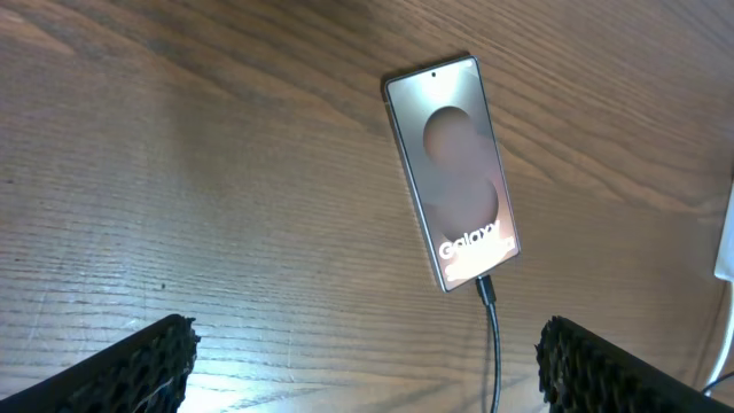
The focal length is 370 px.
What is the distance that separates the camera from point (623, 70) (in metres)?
0.349

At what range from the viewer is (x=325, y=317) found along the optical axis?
0.253 m

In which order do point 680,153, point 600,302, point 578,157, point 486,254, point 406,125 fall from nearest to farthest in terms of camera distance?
point 406,125 < point 486,254 < point 578,157 < point 600,302 < point 680,153

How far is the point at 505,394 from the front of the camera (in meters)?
0.331

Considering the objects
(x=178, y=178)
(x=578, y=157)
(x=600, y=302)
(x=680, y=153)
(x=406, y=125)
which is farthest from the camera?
(x=680, y=153)

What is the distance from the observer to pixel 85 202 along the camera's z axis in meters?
0.192

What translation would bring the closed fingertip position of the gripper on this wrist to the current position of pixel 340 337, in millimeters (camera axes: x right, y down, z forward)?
(-20, 57, 164)

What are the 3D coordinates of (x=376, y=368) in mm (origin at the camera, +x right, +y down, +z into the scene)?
(5, 119, 274)

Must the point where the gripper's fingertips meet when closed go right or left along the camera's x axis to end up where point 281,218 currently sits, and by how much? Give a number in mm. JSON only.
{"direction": "left", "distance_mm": 54}

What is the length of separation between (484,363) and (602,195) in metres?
0.196

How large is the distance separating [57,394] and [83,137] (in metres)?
0.175

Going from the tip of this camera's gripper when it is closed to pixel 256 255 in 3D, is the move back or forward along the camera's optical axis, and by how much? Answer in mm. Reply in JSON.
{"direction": "forward", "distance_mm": 135}

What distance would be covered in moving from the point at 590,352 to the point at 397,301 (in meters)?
0.203

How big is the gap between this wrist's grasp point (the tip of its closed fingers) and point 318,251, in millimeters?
155

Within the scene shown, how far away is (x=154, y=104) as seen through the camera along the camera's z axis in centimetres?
19.9

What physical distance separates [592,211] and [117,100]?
0.384 metres

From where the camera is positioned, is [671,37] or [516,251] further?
[671,37]

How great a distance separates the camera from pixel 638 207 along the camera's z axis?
1.248 feet

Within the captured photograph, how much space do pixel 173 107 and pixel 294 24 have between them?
0.282 feet

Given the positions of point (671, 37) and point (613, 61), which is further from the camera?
point (671, 37)

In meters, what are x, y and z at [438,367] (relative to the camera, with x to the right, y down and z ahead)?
(0.055, 0.129, 0.297)

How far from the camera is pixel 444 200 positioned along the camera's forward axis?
0.277 metres

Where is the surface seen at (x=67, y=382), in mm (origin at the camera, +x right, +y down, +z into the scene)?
(-51, 29, 62)

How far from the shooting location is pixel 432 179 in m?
0.270

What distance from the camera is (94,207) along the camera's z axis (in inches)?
7.61

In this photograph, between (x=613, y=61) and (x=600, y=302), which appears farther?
(x=600, y=302)

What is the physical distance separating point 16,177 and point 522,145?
12.88 inches
